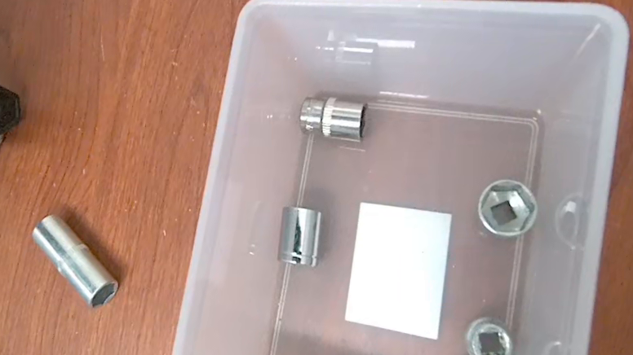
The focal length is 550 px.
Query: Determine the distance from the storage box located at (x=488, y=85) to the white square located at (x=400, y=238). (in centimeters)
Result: 6.3 cm
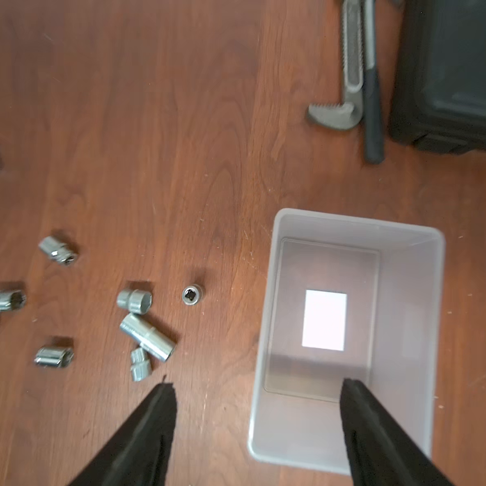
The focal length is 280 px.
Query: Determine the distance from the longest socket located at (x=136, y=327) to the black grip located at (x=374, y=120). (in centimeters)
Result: 27.7 cm
